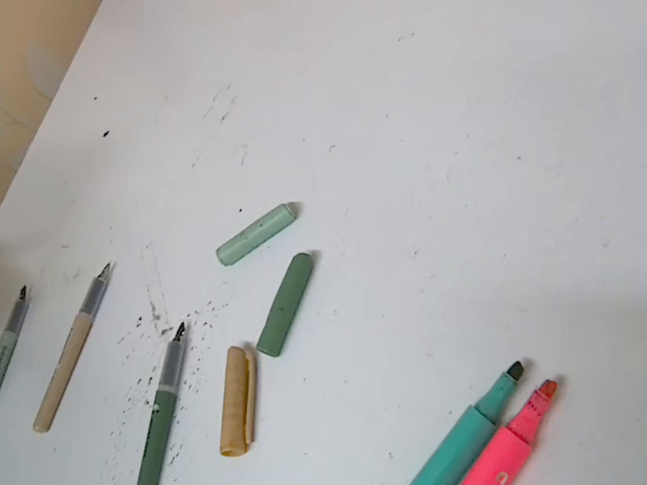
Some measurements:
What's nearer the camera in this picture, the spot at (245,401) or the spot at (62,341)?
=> It looks like the spot at (245,401) is nearer.
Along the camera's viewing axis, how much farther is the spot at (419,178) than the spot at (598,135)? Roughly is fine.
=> by 5 cm
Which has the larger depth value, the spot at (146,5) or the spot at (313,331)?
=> The spot at (146,5), it's more distant.
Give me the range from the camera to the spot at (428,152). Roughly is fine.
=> It's about 35 cm away.
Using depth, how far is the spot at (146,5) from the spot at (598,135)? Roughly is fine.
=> Around 54 cm.
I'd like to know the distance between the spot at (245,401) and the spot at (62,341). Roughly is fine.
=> Estimated: 21 cm.
